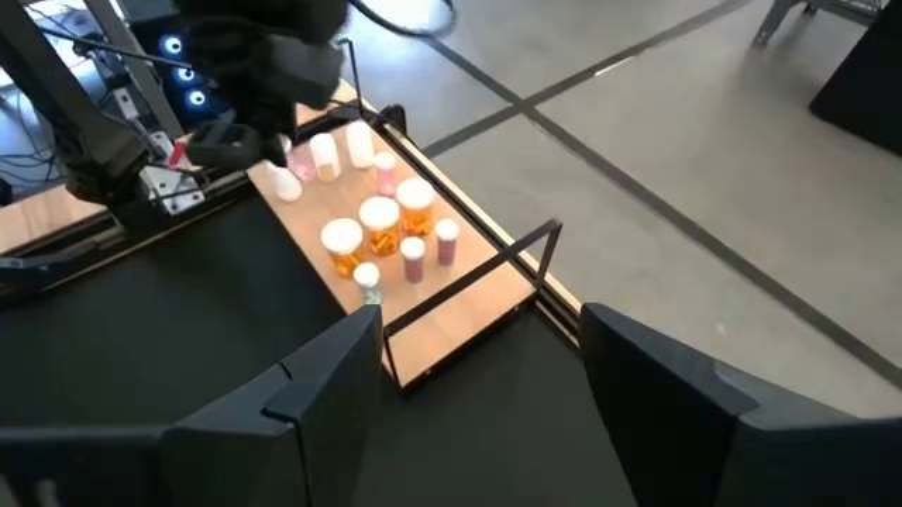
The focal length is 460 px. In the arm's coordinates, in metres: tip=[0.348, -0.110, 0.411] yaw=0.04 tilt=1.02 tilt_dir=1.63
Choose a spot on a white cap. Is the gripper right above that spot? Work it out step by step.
White cap: pixel (343, 231)
Where the gripper would land: below the image
Offset right in the image ≈ -0.138 m
Offset up in the image ≈ 0.284 m
Image right, in the arm's axes = (cos(yaw), sin(yaw)) = (cos(0.04), sin(0.04)) = (0.999, 0.040)
Image up, in the arm's axes = (-sin(yaw), cos(yaw)) = (-0.040, 0.999)
Move = offset right × image right + offset up × image up = -0.138 × (0.999, 0.040) + 0.284 × (-0.040, 0.999) = (-0.149, 0.278) m
New position = tip + move = (0.348, -0.110) + (-0.149, 0.278) = (0.199, 0.168) m
Distance to move = √((-0.149)² + 0.278²) = 0.315 m
Lined up (within 0.02 m)? 0.315 ≥ 0.02, so no
